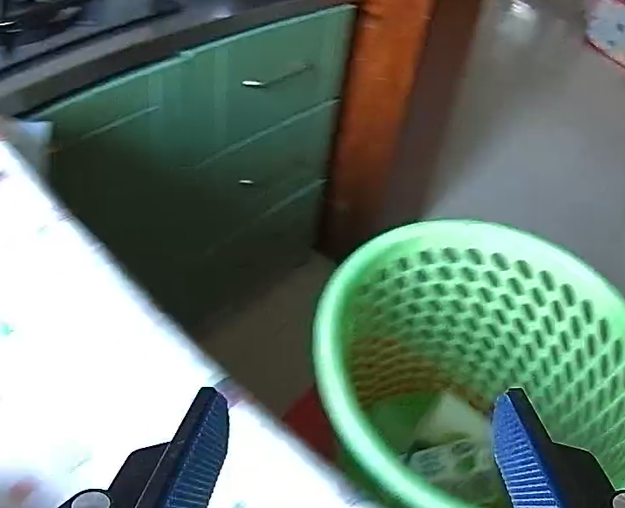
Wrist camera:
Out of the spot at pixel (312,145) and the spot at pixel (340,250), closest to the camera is the spot at pixel (312,145).
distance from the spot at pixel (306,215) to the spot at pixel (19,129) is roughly 80.6cm
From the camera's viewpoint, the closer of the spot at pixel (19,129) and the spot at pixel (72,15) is the spot at pixel (19,129).
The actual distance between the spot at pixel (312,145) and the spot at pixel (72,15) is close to 57.1cm.
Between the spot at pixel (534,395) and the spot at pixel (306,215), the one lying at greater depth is the spot at pixel (306,215).
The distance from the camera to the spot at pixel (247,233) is 111.0cm.
